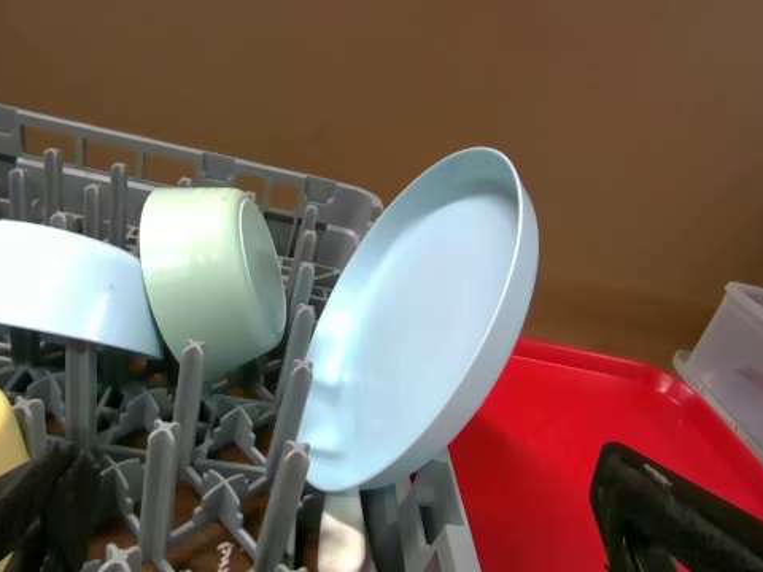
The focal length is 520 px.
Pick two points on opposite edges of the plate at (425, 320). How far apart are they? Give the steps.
Real size ≈ 16.6 cm
Opposite edges: (332, 490), (508, 161)
Apparent size = sqrt((508 - 332)^2 + (490 - 161)^2) = 373 px
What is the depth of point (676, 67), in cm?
56.5
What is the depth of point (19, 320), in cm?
20.8
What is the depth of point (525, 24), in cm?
53.2
